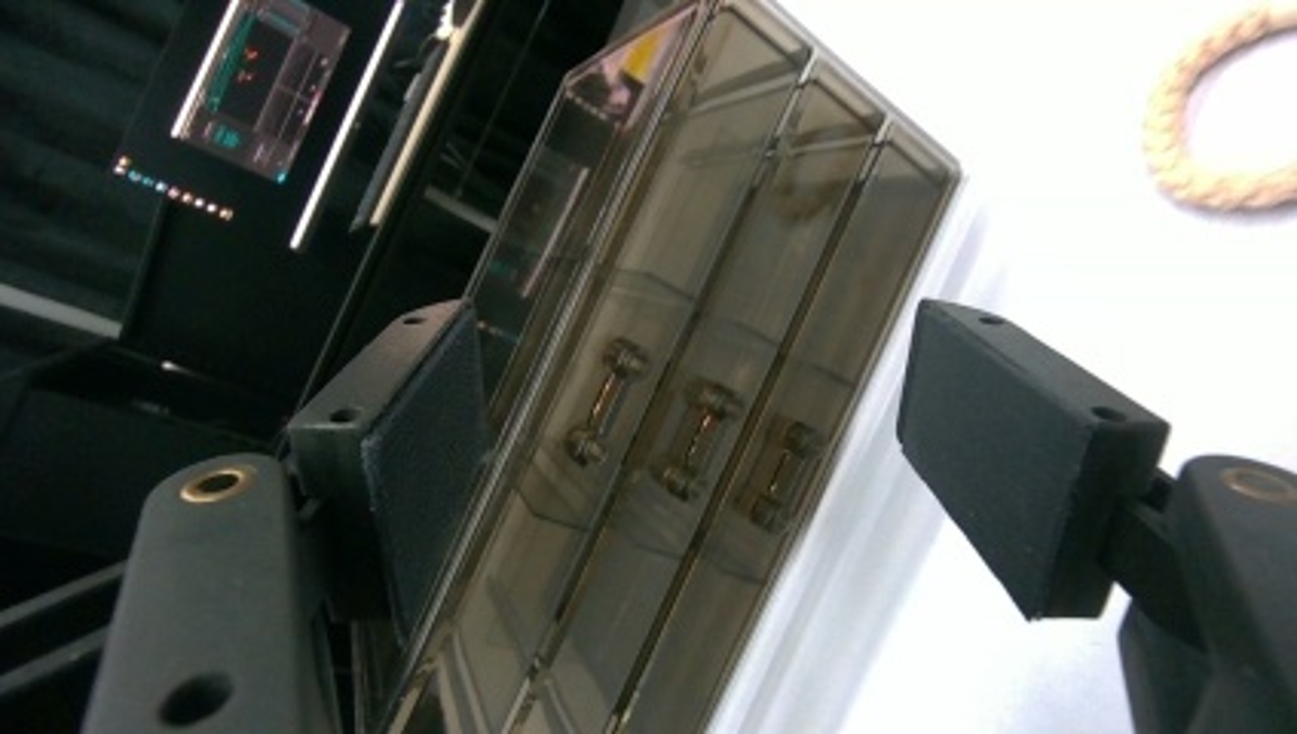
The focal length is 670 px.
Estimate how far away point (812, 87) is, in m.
0.19
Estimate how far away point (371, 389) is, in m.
0.08
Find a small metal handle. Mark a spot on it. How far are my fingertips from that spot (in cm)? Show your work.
Where the fingertips would meet: at (707, 379), depth ≈ 11.2 cm
Small metal handle: at (714, 402), depth ≈ 19.6 cm
Ahead = object depth − fingertip depth = 19.6 − 11.2 = 8.4 cm
Right of the fingertips ≈ 0.9 cm
Down from the fingertips ≈ 0.8 cm
Total distance = √(ahead² + right² + down²) = √(8.4² + 0.9² + 0.8²) = 8.5 cm
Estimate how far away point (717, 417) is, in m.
0.20
